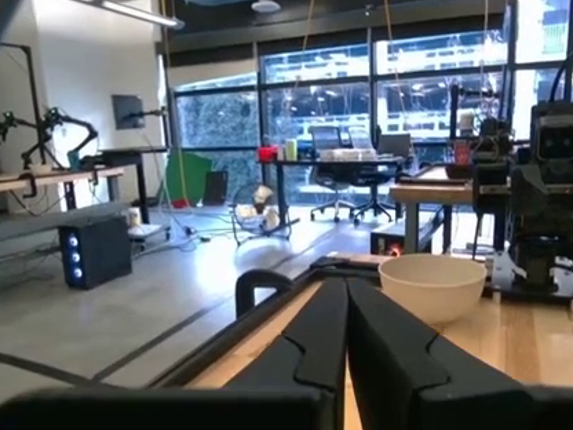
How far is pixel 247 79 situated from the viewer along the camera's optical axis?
5.421 meters

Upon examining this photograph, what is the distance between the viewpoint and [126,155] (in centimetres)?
414.3

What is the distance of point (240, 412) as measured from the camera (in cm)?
3.5

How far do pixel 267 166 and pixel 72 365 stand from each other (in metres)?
3.274

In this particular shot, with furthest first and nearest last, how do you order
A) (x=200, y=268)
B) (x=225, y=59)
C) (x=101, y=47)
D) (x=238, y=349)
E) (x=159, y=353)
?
(x=225, y=59), (x=101, y=47), (x=200, y=268), (x=159, y=353), (x=238, y=349)

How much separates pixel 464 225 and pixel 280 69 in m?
2.970

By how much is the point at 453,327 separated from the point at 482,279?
78 millimetres

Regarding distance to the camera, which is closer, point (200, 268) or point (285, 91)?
point (200, 268)

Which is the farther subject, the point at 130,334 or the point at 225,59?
the point at 225,59

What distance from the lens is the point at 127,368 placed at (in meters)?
2.251

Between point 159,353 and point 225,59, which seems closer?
point 159,353

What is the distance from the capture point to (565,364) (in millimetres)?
492

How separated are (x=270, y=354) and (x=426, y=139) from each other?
4922 mm

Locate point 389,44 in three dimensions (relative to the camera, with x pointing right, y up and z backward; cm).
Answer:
(109.1, 180.2, -470.1)

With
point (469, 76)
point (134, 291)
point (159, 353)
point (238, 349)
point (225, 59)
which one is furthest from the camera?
point (225, 59)

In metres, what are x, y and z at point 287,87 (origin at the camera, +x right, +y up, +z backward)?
(0.014, 1.485, -5.236)

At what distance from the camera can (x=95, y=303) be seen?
3156 mm

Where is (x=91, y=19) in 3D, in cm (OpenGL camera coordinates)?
(-208.5, 209.0, -488.5)

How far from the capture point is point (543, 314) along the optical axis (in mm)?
622

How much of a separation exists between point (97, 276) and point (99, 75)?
8.249 feet

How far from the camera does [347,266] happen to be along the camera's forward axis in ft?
2.814

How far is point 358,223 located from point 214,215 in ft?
5.810

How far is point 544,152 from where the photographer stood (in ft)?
1.730
